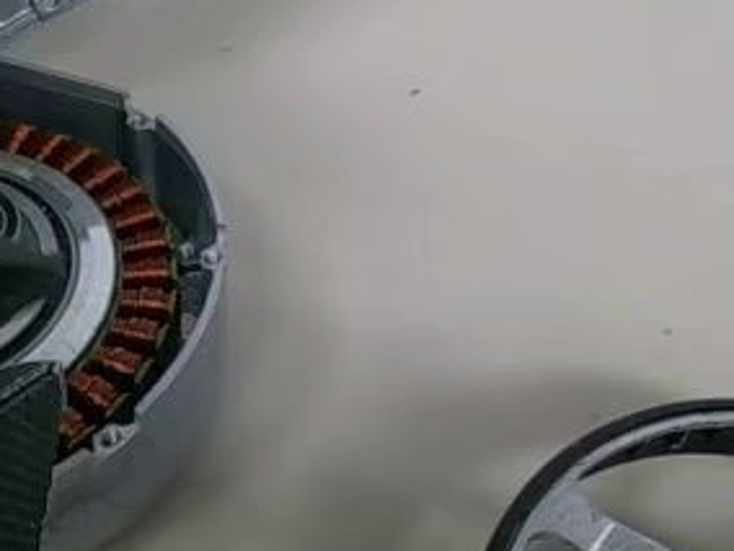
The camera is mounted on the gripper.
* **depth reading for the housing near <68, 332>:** 5.5 in
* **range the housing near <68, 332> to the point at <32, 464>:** 2.0 in
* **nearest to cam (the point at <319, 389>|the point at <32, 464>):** The point at <32, 464>
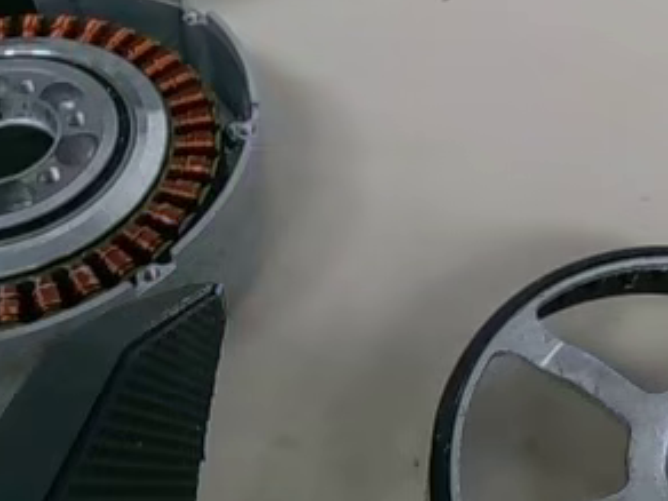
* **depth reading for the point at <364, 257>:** 6.8 in
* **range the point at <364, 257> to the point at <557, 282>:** 1.7 in
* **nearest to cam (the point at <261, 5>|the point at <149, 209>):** The point at <149, 209>
